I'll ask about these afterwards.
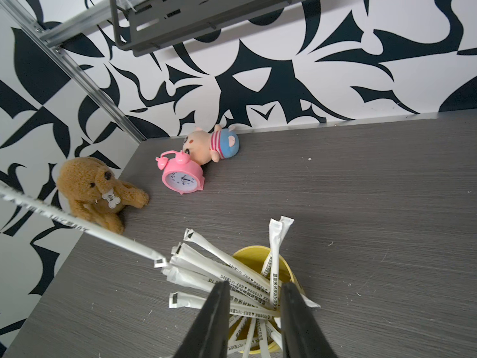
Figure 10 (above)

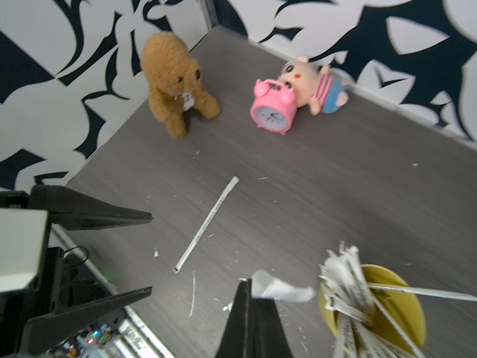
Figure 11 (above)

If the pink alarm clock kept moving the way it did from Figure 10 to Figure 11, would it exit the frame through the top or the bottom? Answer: the top
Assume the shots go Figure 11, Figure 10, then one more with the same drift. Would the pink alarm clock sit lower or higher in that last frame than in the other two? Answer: lower
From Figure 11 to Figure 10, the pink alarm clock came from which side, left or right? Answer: right
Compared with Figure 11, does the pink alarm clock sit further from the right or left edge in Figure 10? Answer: right
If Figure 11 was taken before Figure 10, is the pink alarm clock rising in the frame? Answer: no
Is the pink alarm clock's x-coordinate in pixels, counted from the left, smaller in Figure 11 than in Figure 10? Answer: no
